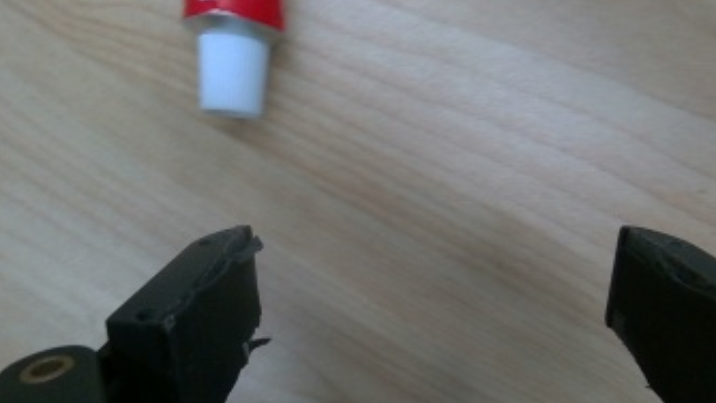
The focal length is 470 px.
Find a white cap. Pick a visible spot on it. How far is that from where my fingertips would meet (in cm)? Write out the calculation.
Where the fingertips would meet: pixel (432, 254), depth ≈ 11.2 cm
White cap: pixel (234, 50), depth ≈ 9.6 cm
Forward = object depth - fingertip depth = 9.6 - 11.2 = -1.6 cm
Right of the fingertips ≈ -4.2 cm
Down from the fingertips ≈ -4.3 cm
Total distance = √(forward² + right² + down²) = √((-1.6)² + (-4.2)² + (-4.3)²) = 6.2 cm
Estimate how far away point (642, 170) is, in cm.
12.6
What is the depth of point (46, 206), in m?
0.116
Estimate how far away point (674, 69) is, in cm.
12.2
